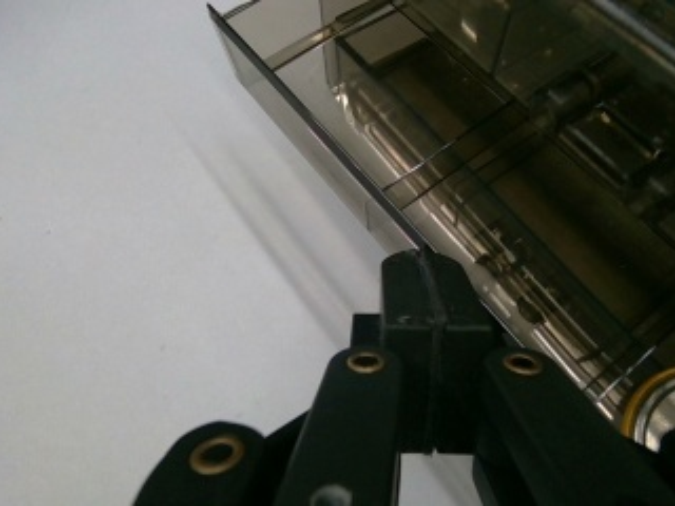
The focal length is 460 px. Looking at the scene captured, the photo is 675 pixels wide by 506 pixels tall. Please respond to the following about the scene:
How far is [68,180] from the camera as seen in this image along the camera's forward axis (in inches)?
7.85

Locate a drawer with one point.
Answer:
[346,159]

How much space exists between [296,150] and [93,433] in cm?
12.6

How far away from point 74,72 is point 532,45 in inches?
8.49

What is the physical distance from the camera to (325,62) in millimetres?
196

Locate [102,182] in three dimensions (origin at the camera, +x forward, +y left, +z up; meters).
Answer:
(0.197, 0.097, 0.029)

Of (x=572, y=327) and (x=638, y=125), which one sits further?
(x=572, y=327)

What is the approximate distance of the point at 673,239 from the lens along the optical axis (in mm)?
89

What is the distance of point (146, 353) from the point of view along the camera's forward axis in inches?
6.49

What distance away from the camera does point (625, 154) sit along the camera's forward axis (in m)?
0.082

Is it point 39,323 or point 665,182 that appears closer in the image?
point 665,182

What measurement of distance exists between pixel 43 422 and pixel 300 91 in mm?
160

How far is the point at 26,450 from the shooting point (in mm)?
155

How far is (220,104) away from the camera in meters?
0.210

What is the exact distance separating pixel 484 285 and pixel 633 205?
0.084 meters

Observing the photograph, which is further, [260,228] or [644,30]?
[260,228]

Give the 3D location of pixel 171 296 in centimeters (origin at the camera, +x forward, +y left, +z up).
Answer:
(17.3, 6.0, -1.6)

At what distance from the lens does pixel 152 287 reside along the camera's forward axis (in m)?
0.175
